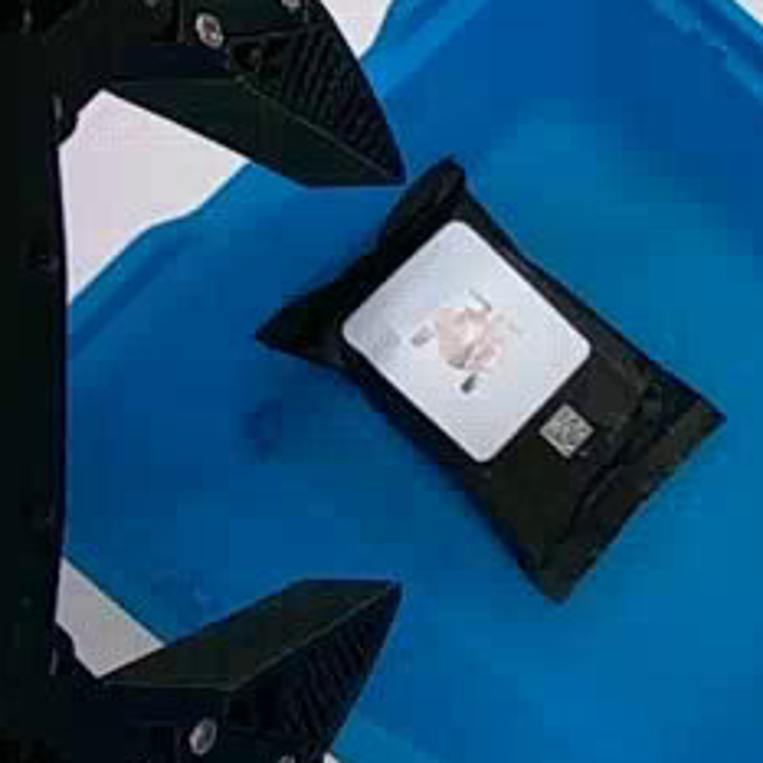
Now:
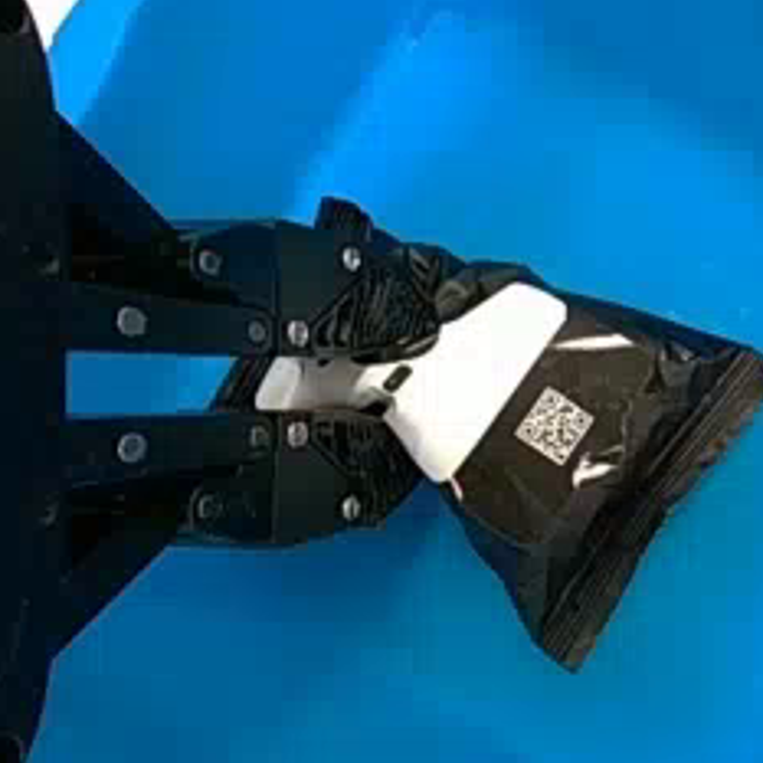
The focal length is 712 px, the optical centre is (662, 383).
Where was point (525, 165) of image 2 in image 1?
[597, 236]
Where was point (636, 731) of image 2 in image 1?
[602, 693]
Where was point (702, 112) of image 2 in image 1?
[741, 230]
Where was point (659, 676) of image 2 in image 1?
[627, 653]
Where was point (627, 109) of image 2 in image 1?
[683, 211]
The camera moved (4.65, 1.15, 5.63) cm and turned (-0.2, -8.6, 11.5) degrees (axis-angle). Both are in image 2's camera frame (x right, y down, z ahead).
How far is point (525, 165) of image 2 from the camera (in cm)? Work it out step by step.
Same point in image 1: (597, 236)
Lens distortion: small
With the camera's turn undone = (597, 236) rotated by (0.2, 8.6, -11.5) degrees = (675, 239)
Shift in x = 675 - 525 = 150 px
Pixels from centre = 675 - 662 = 13 px
Depth = (focal length * move right - pixels from centre * move ahead) / shift = (712 * 4.65 - 13 * 5.63) / 150 = (3310.8 - 73.19) / 150 = 3237.61 / 150 = 21.6 cm
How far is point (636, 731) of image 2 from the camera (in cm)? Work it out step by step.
Same point in image 1: (602, 693)
Lens distortion: small
With the camera's turn undone = (602, 693) rotated by (0.2, 8.6, -11.5) degrees = (771, 687)
Shift in x = 771 - 636 = 135 px
Pixels from centre = 771 - 662 = 109 px
Depth = (focal length * move right - pixels from centre * move ahead) / shift = (712 * 4.65 - 109 * 5.63) / 135 = (3310.8 - 613.67) / 135 = 2697.13 / 135 = 20.0 cm
